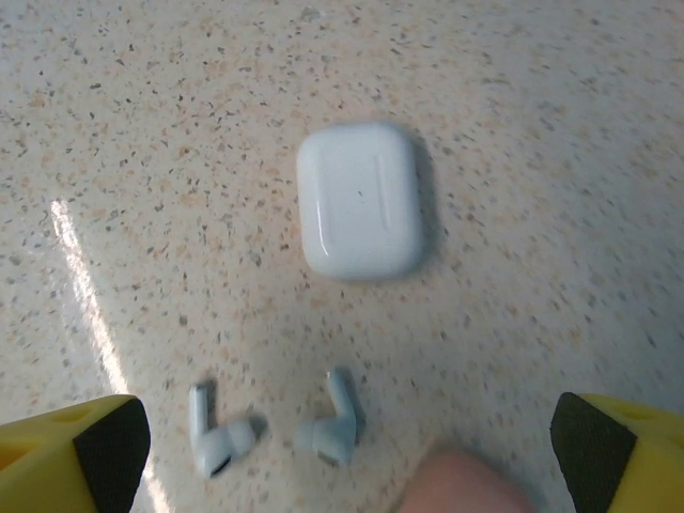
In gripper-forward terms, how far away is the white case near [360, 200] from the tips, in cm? 7 centimetres
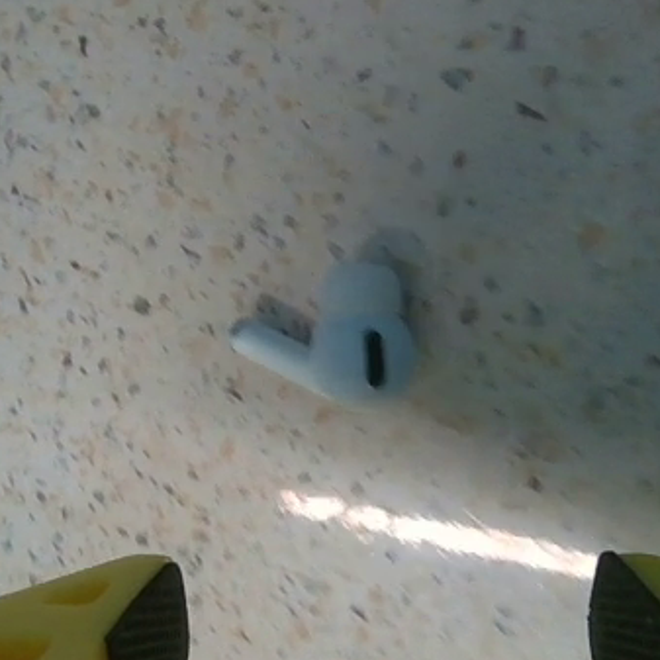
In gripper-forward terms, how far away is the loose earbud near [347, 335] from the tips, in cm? 3 centimetres
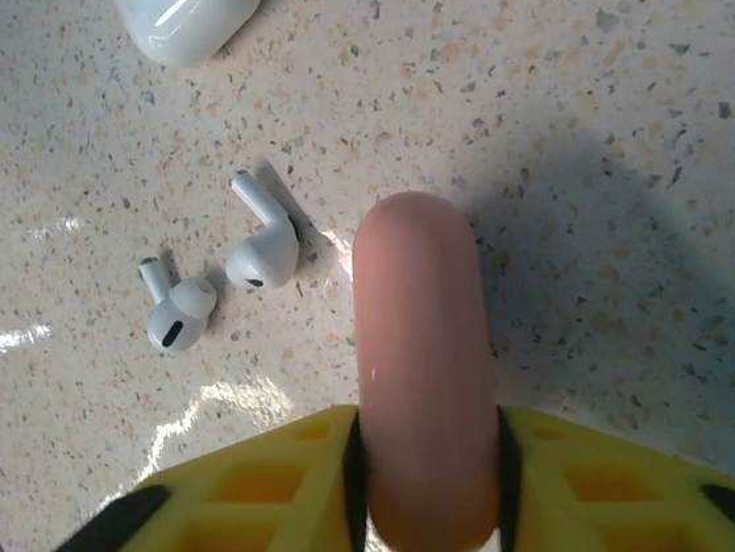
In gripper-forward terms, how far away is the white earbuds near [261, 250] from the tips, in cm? 5 centimetres
